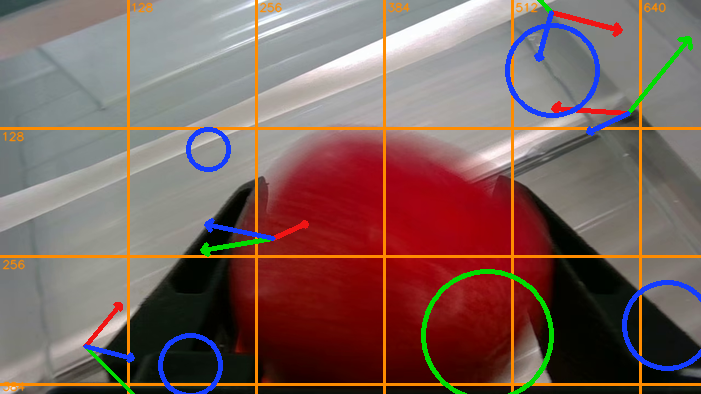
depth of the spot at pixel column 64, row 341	0.252 meters
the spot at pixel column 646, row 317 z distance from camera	0.069 meters
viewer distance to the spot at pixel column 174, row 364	0.058 meters
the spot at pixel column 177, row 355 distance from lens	0.059 meters
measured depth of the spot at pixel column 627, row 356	0.062 meters
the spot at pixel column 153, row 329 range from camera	0.065 meters
